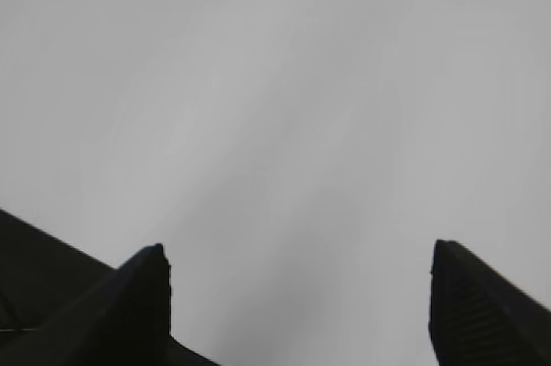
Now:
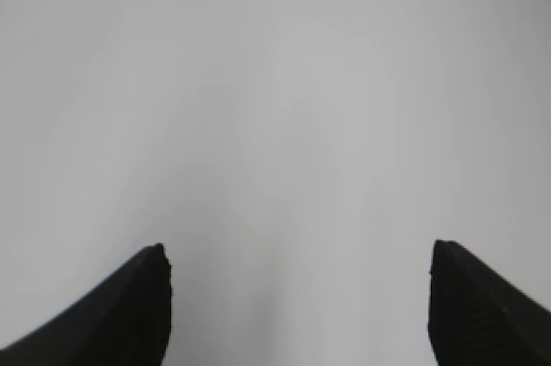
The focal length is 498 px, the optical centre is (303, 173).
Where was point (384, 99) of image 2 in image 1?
[505, 183]
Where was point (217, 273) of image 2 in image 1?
[311, 298]
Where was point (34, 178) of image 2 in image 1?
[190, 169]
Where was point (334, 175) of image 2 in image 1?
hidden
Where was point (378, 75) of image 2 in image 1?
[506, 158]
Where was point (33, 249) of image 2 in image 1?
[176, 229]
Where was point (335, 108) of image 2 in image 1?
[455, 179]
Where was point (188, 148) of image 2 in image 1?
[316, 180]
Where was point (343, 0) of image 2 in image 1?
[495, 74]
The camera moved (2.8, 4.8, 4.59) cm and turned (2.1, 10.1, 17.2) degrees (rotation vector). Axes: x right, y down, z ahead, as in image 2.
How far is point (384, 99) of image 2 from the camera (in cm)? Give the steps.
Match in image 1: (505, 183)
Lens distortion: small
With the camera's turn undone = (505, 183) rotated by (-2.1, -10.1, -17.2) degrees = (407, 156)
Disparity in y = 156 - 99 = 57 px
Pixels from centre = 156 - 173 = -17 px
Depth = (focal length · move down - pixels from centre · move ahead) / disparity = (498 · 4.8 - (-17) · 4.59) / 57 = (2390.4 - (-78.03)) / 57 = 2468.43 / 57 = 43.3 cm
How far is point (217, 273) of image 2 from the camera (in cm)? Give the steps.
Match in image 1: (311, 298)
Lens distortion: small
With the camera's turn undone = (311, 298) rotated by (-2.1, -10.1, -17.2) degrees = (264, 323)
Disparity in y = 323 - 273 = 50 px
Pixels from centre = 323 - 173 = 150 px
Depth = (focal length · move down - pixels from centre · move ahead) / disparity = (498 · 4.8 - 150 · 4.59) / 50 = (2390.4 - 688.5) / 50 = 1701.9 / 50 = 34.0 cm
